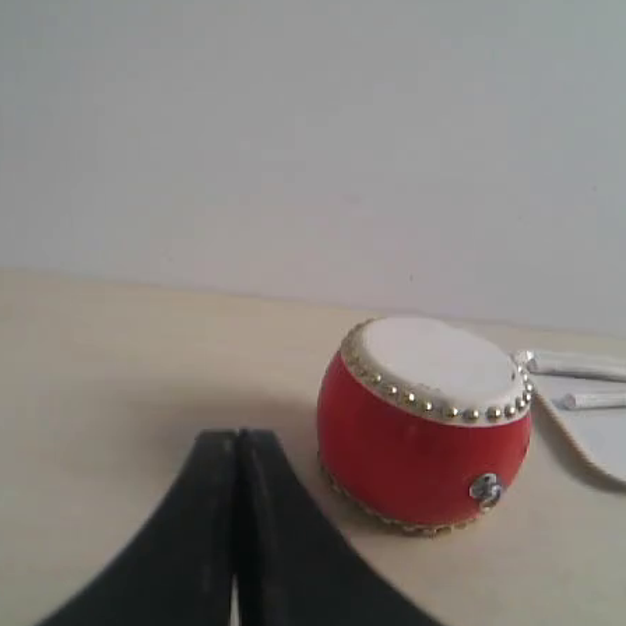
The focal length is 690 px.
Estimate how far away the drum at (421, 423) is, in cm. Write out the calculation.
Physical size ≈ 13.1 cm
Edge pixels: (324, 375), (517, 472)
Size in pixels = √((517 − 324)² + (472 − 375)²) = 216 px
Distance from the camera = focal length × physical size / size in pixels = 690 × 13.1 / 216 = 41.8 cm
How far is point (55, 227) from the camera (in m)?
0.684
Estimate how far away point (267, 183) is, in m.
0.651
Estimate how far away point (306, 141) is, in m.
0.629
